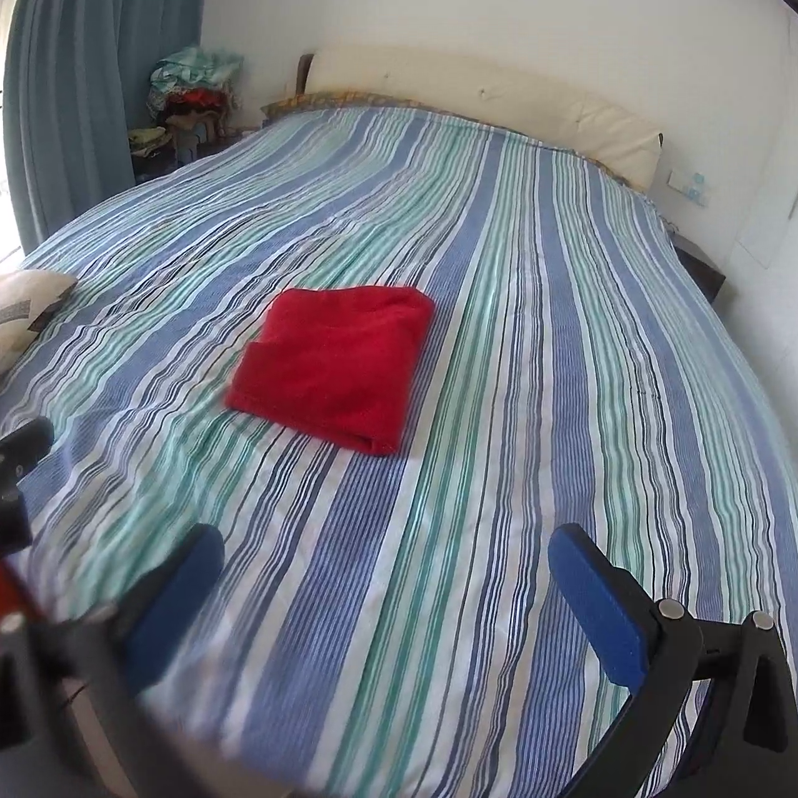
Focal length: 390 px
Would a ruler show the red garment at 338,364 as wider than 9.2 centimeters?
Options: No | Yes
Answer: Yes
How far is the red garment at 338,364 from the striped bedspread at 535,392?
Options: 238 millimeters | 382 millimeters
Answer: 238 millimeters
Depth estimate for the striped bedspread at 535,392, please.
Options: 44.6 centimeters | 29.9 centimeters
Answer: 44.6 centimeters
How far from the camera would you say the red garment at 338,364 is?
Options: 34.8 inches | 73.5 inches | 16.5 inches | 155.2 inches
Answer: 16.5 inches
